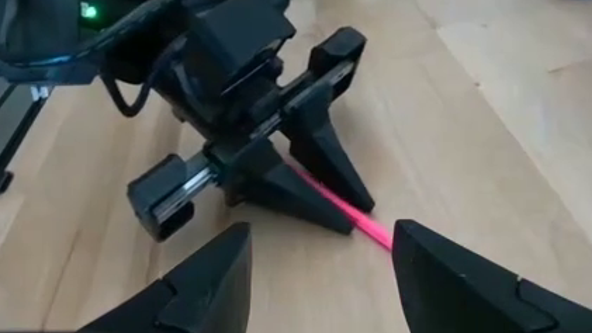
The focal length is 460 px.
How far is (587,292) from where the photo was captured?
0.21 meters

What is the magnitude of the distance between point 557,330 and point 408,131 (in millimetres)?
264

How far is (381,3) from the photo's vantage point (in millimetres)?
466

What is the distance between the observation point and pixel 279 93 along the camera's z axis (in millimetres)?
279

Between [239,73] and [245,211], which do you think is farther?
[245,211]

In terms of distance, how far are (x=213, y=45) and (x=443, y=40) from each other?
0.24 m

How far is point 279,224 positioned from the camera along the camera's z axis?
0.28m

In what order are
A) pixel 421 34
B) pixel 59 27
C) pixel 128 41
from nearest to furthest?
pixel 59 27, pixel 128 41, pixel 421 34

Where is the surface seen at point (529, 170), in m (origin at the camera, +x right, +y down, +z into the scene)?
(0.134, 0.002, 0.266)

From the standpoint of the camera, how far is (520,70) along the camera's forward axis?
1.091 ft

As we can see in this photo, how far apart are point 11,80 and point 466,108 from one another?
0.924 feet

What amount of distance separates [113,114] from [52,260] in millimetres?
178

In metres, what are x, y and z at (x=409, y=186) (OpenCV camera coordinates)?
(0.069, 0.012, 0.280)

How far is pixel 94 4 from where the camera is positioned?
23.3 cm

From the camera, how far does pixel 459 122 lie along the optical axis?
1.014ft

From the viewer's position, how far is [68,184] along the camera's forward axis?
0.37m

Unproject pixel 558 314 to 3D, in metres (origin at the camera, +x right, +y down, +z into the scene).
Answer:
(0.036, 0.020, 0.064)

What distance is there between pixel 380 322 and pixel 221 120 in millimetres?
139

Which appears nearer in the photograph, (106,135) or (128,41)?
(128,41)

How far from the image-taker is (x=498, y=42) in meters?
0.36

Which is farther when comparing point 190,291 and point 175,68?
point 175,68

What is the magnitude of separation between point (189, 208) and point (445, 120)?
0.593 feet

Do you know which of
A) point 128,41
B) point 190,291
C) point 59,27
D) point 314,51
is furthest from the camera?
point 314,51
